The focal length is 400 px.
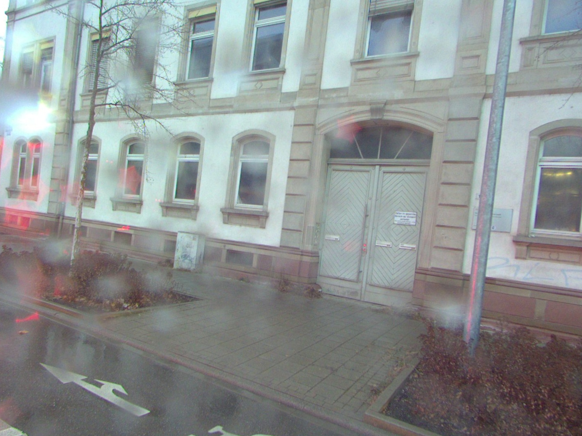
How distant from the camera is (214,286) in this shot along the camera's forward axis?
987 centimetres

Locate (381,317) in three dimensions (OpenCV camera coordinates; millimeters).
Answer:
(1740, 1867, 7858)

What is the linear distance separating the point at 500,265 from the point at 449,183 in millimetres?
1820

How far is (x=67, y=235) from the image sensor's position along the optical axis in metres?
14.6

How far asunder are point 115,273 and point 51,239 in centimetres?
898

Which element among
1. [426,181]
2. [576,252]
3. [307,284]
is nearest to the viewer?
[576,252]

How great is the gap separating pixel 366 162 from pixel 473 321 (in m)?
4.10

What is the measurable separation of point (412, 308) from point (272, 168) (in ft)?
15.7

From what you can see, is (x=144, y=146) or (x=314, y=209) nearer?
(x=314, y=209)

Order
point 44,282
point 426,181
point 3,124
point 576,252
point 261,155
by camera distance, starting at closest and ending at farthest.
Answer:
point 44,282
point 576,252
point 426,181
point 261,155
point 3,124

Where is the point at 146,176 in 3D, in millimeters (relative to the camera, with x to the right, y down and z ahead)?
(-4675, -1297, 12794)

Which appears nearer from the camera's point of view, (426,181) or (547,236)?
(547,236)

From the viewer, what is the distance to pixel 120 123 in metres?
13.6

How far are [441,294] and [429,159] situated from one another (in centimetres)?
290

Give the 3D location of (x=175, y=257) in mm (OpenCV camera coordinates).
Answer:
(-3479, 1141, 11839)

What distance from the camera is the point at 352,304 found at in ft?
29.6

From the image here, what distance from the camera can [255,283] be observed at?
33.6 ft

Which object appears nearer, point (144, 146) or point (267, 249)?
point (267, 249)

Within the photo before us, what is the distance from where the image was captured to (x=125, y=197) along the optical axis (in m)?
13.5

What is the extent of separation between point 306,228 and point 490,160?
4.14 metres

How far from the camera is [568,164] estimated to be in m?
7.85

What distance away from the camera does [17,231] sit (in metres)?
15.8

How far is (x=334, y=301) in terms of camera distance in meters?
9.01
